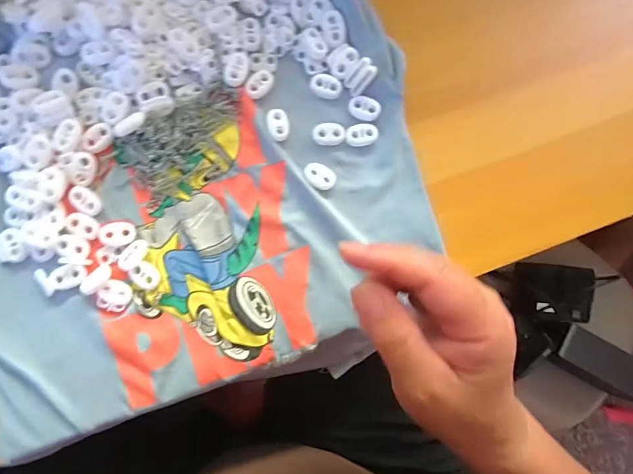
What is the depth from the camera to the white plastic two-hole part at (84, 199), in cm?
24.4
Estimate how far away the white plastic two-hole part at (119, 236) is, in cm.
24.7
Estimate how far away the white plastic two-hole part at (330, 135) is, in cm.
26.0
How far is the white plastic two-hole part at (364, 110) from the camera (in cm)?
26.2
